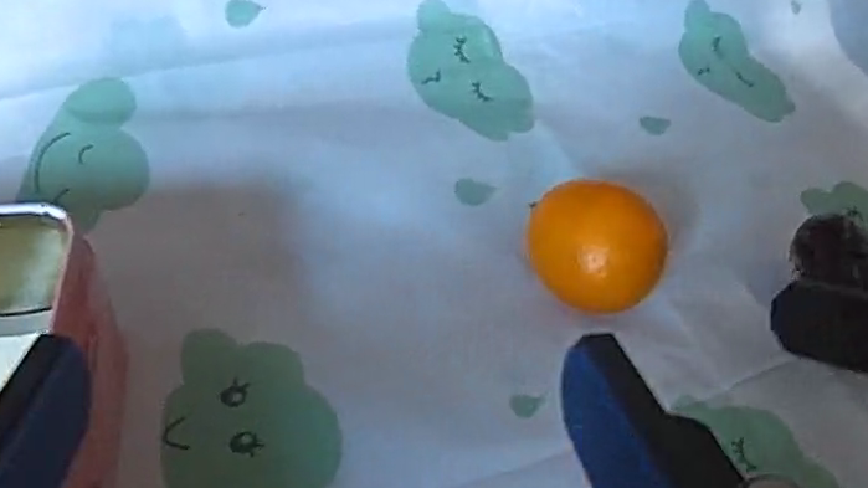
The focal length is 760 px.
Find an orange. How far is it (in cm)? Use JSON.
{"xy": [595, 241], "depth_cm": 19.0}
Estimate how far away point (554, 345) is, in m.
0.19
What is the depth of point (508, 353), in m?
0.19
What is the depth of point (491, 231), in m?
0.23
